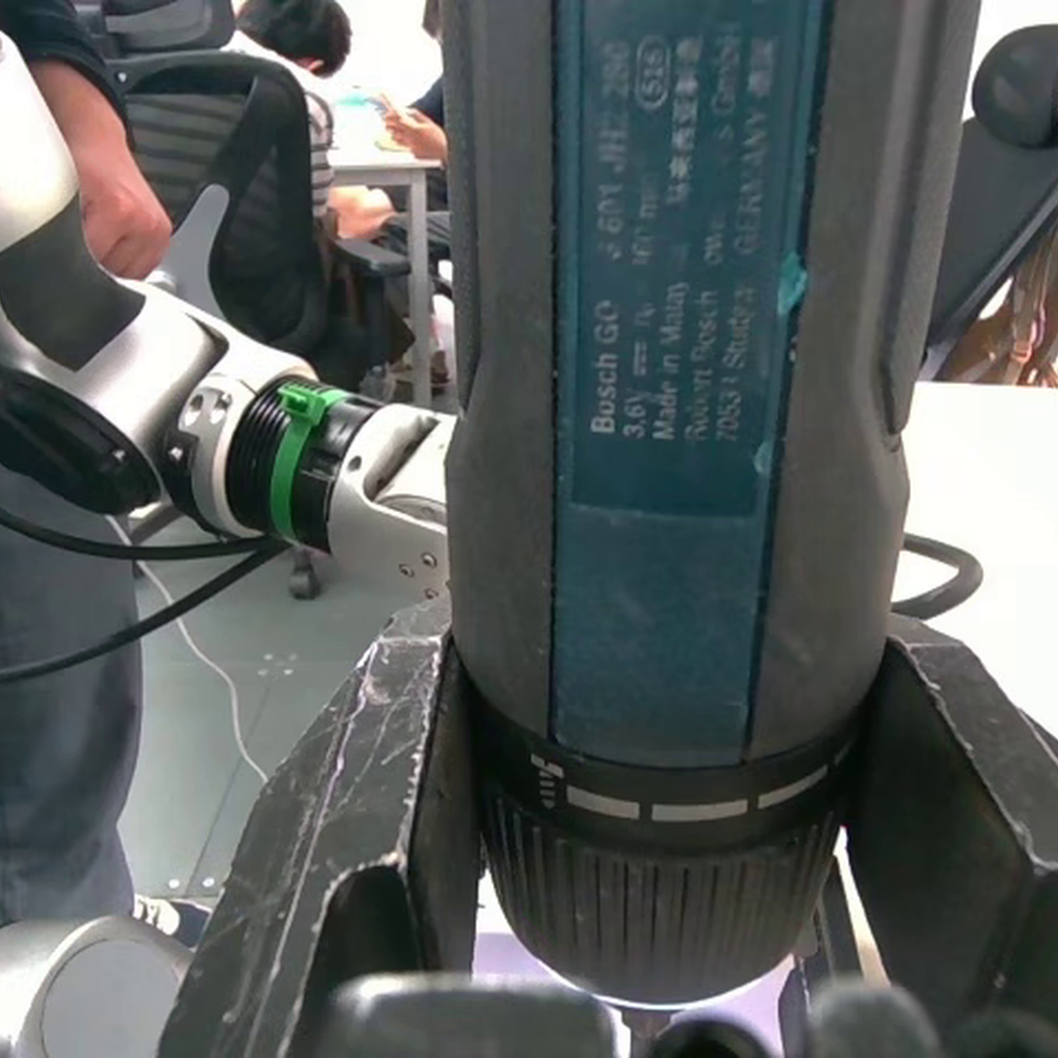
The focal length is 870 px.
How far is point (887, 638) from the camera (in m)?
0.077
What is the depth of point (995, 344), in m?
1.214
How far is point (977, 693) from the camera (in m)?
0.069
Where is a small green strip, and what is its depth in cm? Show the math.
Position in the image: (307, 406)
Endpoints: (271, 512), (314, 390)
Span in pixels = √((314 − 271)² + (512 − 390)²) = 129 px
Actual span ≈ 4.1 cm
Distance = focal length × actual span / span in pixels = 870 × 4.1 / 129 = 27.7 cm
